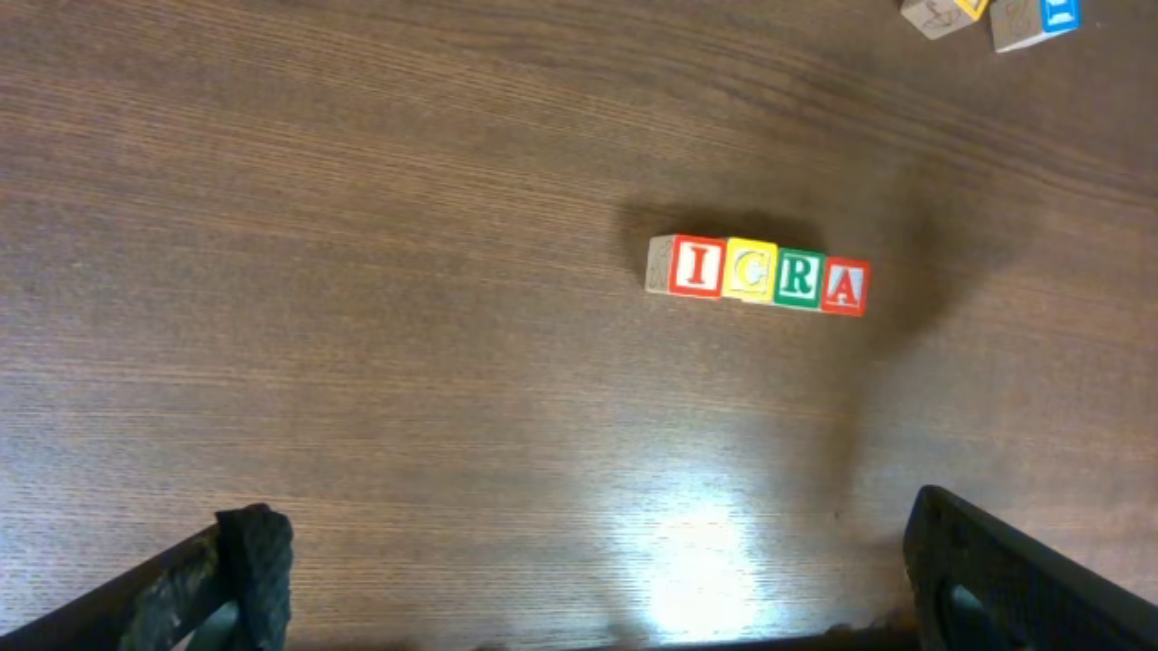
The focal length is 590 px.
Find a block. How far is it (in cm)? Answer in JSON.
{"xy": [749, 261], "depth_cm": 30.2}
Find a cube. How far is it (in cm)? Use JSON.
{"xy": [684, 259], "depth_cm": 29.3}
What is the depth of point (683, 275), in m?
0.294
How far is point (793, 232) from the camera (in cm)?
34.6
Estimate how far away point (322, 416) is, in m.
0.278
